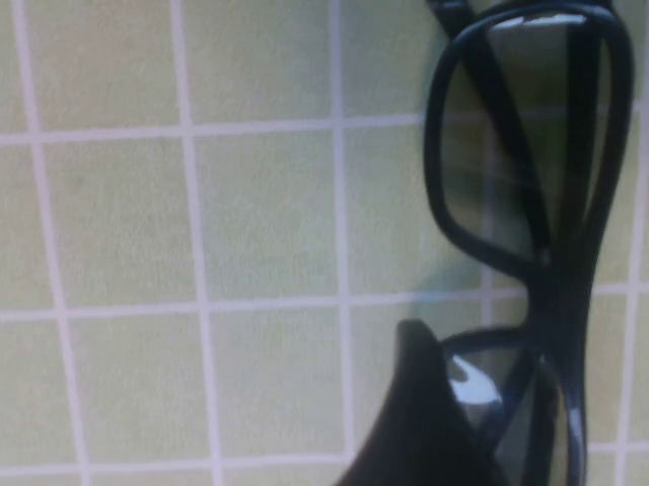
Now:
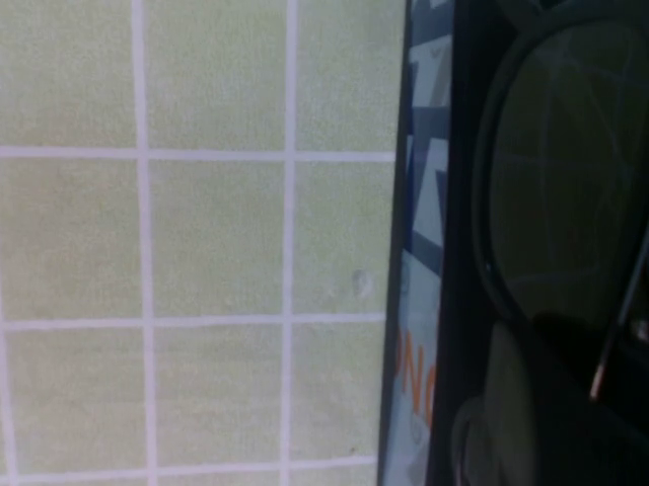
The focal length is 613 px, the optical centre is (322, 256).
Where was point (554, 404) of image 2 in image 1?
on the gripper
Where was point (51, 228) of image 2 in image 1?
out of view
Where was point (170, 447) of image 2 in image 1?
out of view
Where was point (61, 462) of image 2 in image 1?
out of view
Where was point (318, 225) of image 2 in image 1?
out of view
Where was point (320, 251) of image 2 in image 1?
out of view
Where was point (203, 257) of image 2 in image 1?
out of view
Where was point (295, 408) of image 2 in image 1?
out of view
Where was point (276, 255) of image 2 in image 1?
out of view
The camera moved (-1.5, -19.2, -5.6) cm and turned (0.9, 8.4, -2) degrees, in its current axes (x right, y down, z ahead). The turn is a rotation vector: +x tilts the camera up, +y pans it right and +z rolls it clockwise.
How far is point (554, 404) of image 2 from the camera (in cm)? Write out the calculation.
Same point in image 1: it moves with the camera, so can't triangulate
Estimated depth ≈ 8.2 cm
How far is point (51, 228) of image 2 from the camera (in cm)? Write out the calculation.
Same point in image 1: out of view, so can't triangulate
Estimated depth ≈ 17.2 cm
